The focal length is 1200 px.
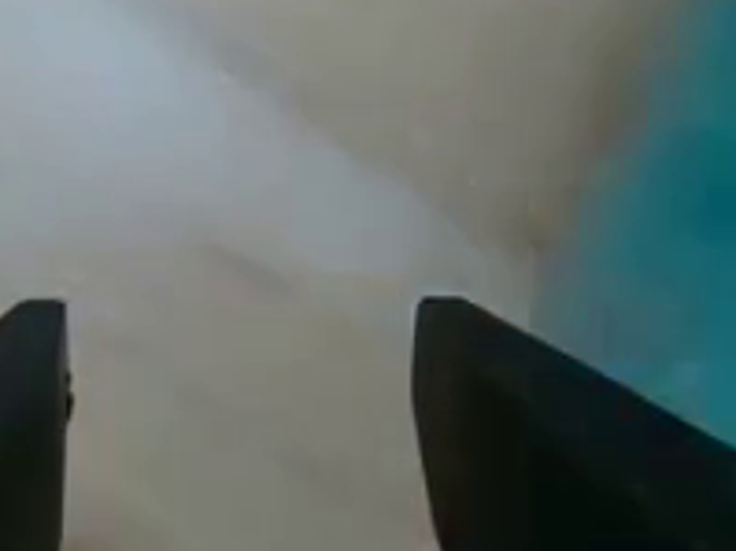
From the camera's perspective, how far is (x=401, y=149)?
194 mm

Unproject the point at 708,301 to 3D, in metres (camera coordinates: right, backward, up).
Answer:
(0.051, -0.201, -0.003)

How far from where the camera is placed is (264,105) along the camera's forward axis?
190 mm

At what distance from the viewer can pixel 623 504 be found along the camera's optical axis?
0.075 meters

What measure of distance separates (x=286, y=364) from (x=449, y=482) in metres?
0.090

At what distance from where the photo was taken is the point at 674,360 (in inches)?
7.86

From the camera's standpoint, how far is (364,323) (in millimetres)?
193

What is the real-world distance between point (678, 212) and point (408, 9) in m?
0.053

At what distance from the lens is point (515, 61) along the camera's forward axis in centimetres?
19.7

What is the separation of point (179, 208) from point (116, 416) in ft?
0.110

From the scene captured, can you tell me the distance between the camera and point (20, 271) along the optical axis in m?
0.183

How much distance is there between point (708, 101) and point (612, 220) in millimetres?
25

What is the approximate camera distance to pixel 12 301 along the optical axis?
0.183 metres

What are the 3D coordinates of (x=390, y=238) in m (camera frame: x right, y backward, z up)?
(0.003, -0.194, 0.006)

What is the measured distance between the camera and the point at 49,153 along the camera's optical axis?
0.604ft

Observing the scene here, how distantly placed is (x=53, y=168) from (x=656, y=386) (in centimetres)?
9.9

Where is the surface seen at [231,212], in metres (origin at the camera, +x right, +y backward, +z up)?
(-0.022, -0.189, 0.010)

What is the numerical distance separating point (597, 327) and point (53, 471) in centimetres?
11.8
